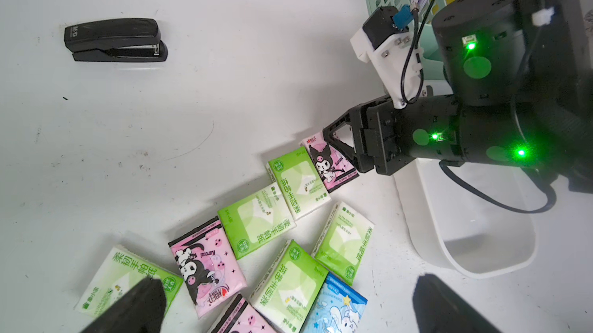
Operator: Which one is more in the foreground, the blue pack at pixel (x=328, y=331) or the black stapler?
Robot: blue pack
Operator: Is the box at pixel (x=286, y=291) more than 0.03 metres in width? Reply YES or NO.
Robot: YES
Operator: How wide is the light green pack at pixel (x=344, y=238) where the fingers would close on it, in meters? No need to be exact. Digits only.
Robot: 0.05
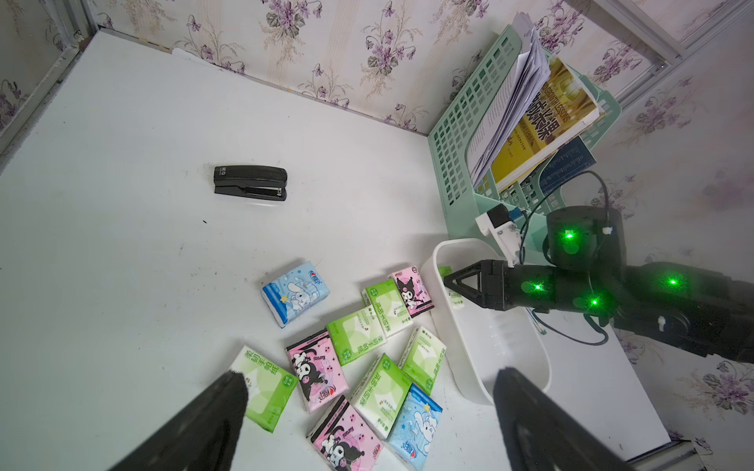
Operator: Which one is more in the foreground, the light green pack at pixel (x=378, y=396) or the black stapler?
Robot: light green pack
Operator: Is the blue pack at pixel (x=299, y=288) more than 0.1 metres in width? Reply YES or NO.
Robot: NO
Operator: How wide is the black stapler where the fingers would close on it, in meters? No need to be exact. Digits only.
Robot: 0.05
